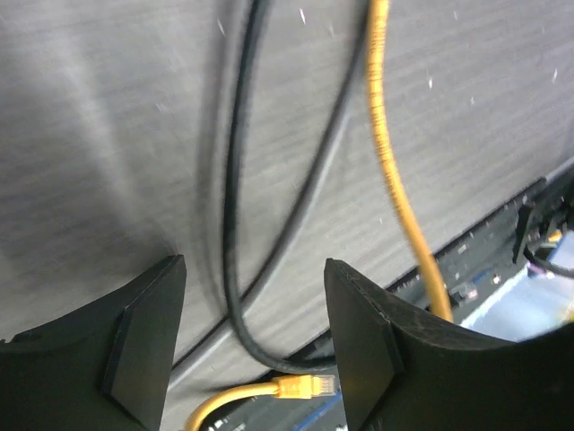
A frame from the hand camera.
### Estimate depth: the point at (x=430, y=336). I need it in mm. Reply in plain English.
The point at (x=430, y=336) appears at a camera distance of 75 millimeters.

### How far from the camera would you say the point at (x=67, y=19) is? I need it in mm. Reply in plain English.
The camera sees the point at (x=67, y=19) at a depth of 98 millimeters.

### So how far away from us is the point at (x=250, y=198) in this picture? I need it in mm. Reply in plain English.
The range from the camera to the point at (x=250, y=198) is 161 millimeters.

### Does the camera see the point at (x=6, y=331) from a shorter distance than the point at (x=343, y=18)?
yes

